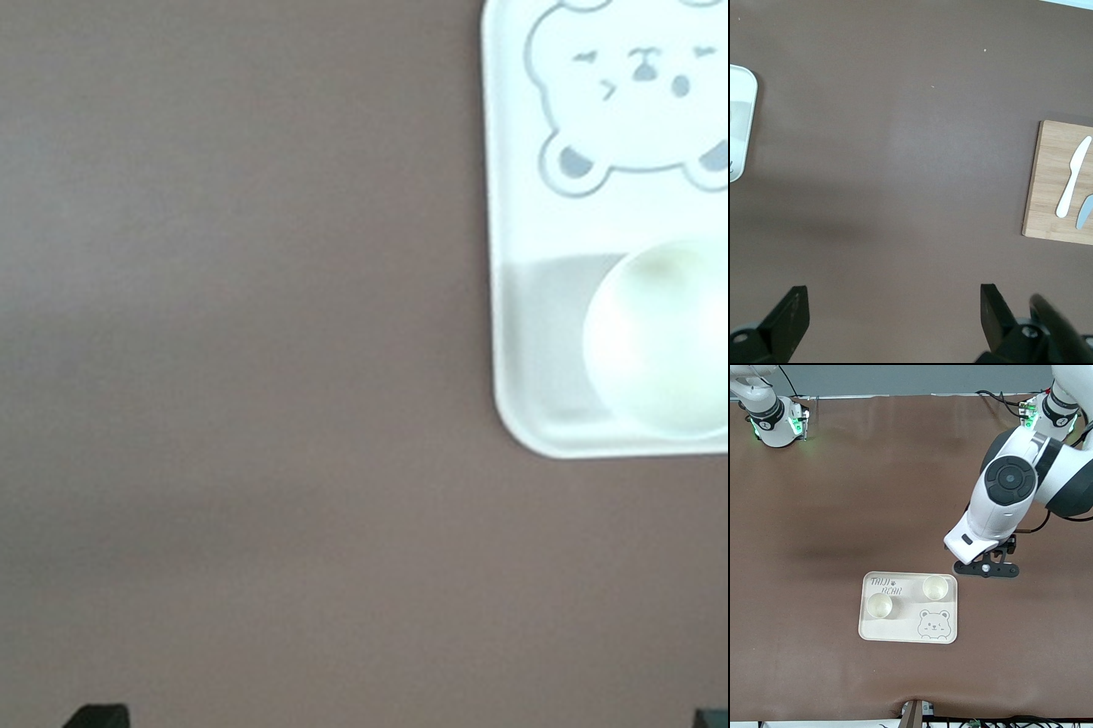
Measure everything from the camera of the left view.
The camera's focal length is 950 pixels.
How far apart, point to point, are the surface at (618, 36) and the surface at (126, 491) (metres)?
Somewhere around 0.311 metres.

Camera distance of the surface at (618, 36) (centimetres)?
40.6 centimetres.

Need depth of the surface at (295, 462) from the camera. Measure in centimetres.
45.9 centimetres.

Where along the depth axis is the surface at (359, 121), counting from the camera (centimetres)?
It's 43.1 centimetres away.

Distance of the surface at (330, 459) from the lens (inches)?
Approximately 18.0 inches.

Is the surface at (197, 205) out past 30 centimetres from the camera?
yes

